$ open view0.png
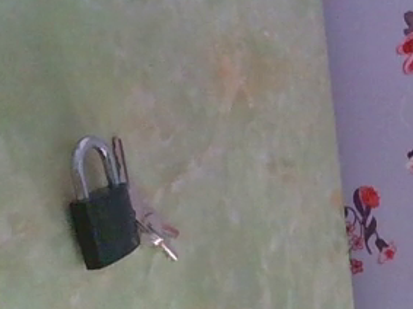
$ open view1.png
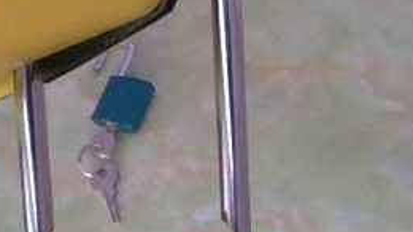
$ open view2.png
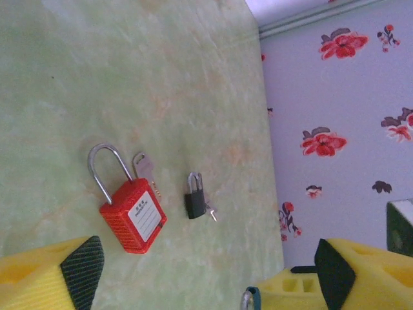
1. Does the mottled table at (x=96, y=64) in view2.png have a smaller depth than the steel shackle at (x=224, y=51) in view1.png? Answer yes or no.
No.
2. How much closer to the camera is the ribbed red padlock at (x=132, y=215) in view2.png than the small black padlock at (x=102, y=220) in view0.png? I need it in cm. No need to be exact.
4 cm.
